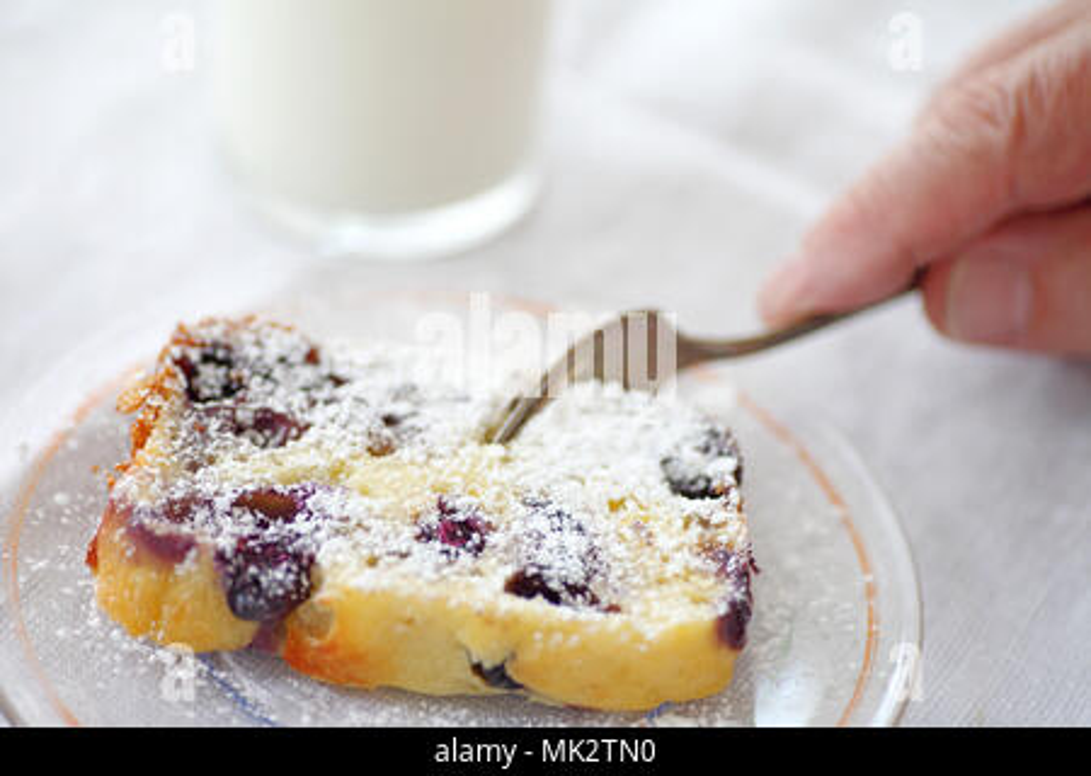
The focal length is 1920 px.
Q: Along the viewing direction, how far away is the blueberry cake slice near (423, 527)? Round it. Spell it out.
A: twenty-eight centimetres
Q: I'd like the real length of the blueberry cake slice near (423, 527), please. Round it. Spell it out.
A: nine centimetres
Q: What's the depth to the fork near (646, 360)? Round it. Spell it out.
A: thirty-three centimetres
